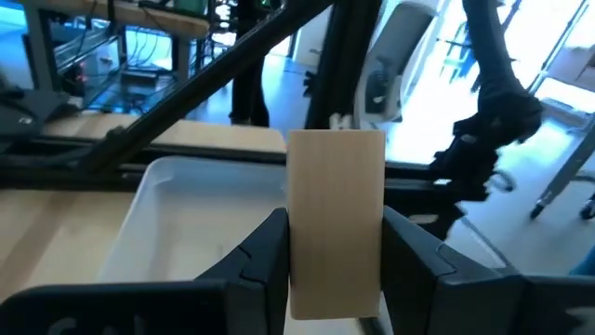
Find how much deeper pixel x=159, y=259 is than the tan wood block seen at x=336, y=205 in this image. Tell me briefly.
Just about 6.0 in.

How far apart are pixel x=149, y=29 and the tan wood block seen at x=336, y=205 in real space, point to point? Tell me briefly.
Close to 61.7 in.

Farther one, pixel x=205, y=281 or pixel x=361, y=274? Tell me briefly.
It's pixel x=361, y=274.

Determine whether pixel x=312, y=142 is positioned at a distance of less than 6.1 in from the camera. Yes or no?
Yes

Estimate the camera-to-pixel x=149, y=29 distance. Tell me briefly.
About 52.8 in from the camera.

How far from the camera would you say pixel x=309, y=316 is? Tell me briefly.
It's about 3.7 in away.

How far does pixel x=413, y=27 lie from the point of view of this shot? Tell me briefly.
Somewhere near 64.4 in.

